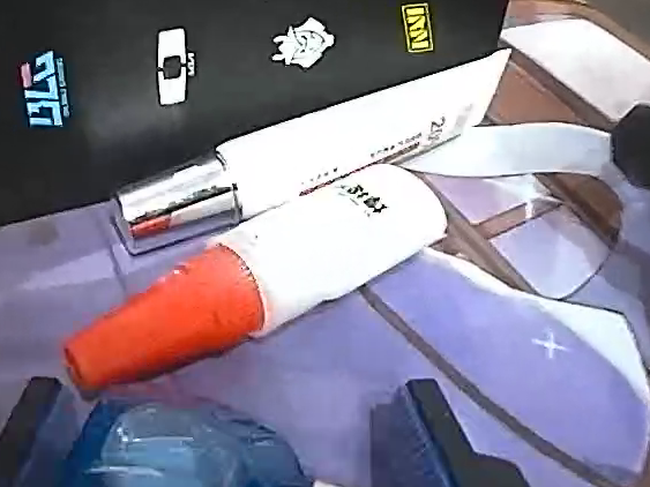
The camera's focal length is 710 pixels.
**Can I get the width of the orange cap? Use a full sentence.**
To grasp the orange cap, the gripper must open about 15 millimetres.

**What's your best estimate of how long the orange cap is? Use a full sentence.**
Measured end to end, the orange cap is approximately 37 millimetres.

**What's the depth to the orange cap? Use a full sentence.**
Relative to the camera, the orange cap sits at a depth of 125 millimetres.

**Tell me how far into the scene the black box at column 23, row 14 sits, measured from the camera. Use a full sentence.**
From where the picture was taken, the black box at column 23, row 14 is about 130 millimetres away.

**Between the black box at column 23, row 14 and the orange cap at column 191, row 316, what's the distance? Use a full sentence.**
The orange cap at column 191, row 316 lies at a distance from the black box at column 23, row 14 of about 66 millimetres.

